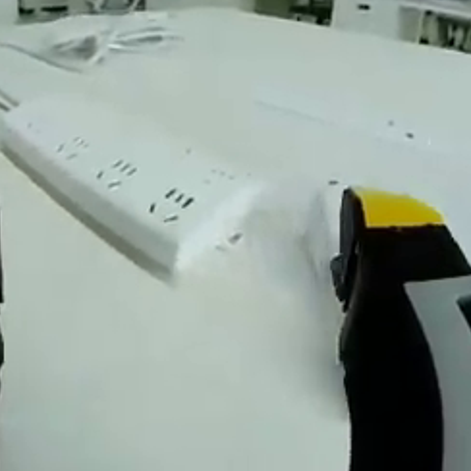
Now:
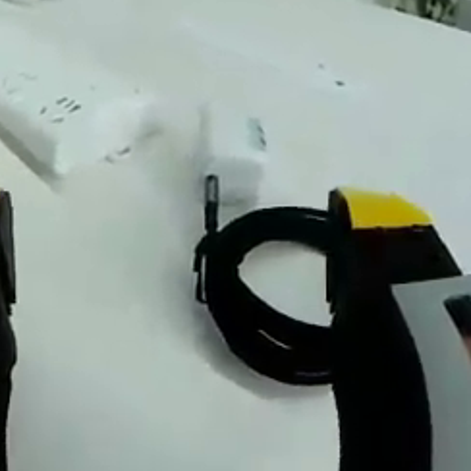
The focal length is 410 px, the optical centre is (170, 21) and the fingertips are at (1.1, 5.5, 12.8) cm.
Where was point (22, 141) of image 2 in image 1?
[127, 239]
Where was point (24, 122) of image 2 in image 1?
[130, 219]
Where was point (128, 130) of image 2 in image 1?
[239, 217]
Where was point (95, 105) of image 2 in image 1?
[207, 196]
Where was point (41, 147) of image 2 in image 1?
[155, 246]
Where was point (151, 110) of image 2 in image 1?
[262, 197]
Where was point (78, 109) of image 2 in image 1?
[190, 203]
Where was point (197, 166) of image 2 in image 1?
[311, 246]
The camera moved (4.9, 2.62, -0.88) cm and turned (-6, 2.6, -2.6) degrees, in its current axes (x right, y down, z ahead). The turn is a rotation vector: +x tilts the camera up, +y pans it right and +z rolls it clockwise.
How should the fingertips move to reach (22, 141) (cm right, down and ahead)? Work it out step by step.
In image 1: (127, 239)
Lens distortion: too large to triangulate
Depth ≈ 22.5 cm
Right of the camera ≈ -8.8 cm
Down from the camera ≈ 7.2 cm
From the fingertips = (right, down, depth) − fingertips = (-8.8, 7.2, 22.5) − (1.1, 5.5, 12.8) = (-9.9, 1.7, 9.7) cm
Between the fingers? no
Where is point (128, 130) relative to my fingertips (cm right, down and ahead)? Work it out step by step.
In image 1: (239, 217)
Lens distortion: noticeable, but triangulation still works here
With the camera's turn undone = (239, 217) rotated by (6, -2.6, 2.6) degrees = (210, 168)
Parallax in x = 210 − 128 = 82 px
Pixels from centre = 210 − 170 = 40 px
Depth = (focal length × move right − pixels from centre × move ahead) ÷ parallax = (410 × 4.9 − 40 × (-0.88)) ÷ 82 = (2009 − (-35.2)) ÷ 82 = 2044.2 ÷ 82 = 24.9 cm
Right of the camera ≈ -2.6 cm
Down from the camera ≈ 6.8 cm
From the fingertips = (right, down, depth) − fingertips = (-2.6, 6.8, 24.9) − (1.1, 5.5, 12.8) = (-3.7, 1.3, 12.1) cm
Between the fingers? no
